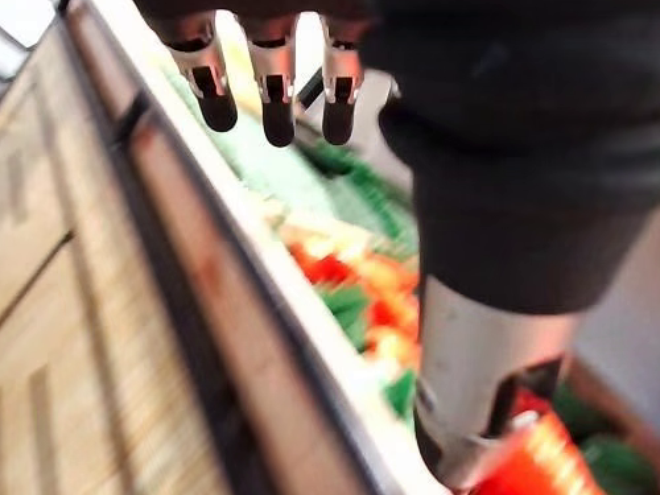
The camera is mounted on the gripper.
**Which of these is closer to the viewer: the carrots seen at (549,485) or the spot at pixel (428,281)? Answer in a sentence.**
Looking at the carrots seen at (549,485) and the spot at pixel (428,281), what sits nearer the lens is the spot at pixel (428,281).

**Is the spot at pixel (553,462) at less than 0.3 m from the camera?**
Yes

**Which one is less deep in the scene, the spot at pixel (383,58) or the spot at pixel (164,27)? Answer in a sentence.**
When the spot at pixel (383,58) and the spot at pixel (164,27) are compared by distance to the camera, the closer is the spot at pixel (383,58).

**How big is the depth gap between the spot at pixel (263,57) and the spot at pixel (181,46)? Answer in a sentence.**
The spot at pixel (263,57) is more remote from the camera than the spot at pixel (181,46) by 0.021 m.

